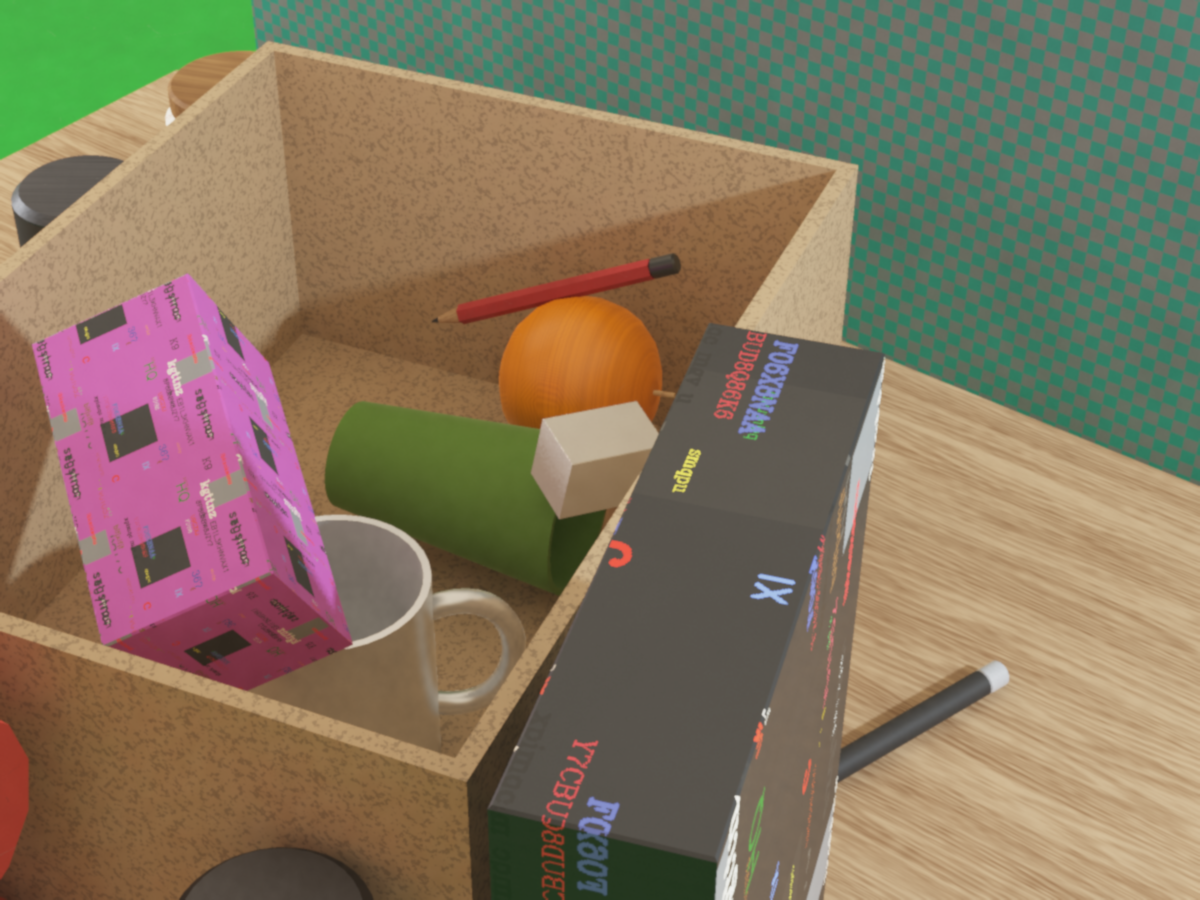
Q1. How far does the camera sit from the pencil at pixel column 563, row 289? A rough figure will do.
A1. Around 95 centimeters.

Q2. What's the z-distance of the cup at pixel column 457, row 490 from the camera? A rough figure will do.
A2. Around 89 centimeters.

Q3. Along the viewing direction, how far away is the marker at pixel column 921, row 718? A rough figure will do.
A3. Around 86 centimeters.

Q4. please estimate depth for the box at pixel column 188, row 492
A rough figure will do.
A4. Around 72 centimeters.

Q5. How far is the spot at column 1066, row 394 from where the picture was taken? A rough figure will do.
A5. Around 113 centimeters.

Q6. Is the camera more than 50 centimeters away from the spot at column 1046, row 754? (yes/no)
A6. Yes.

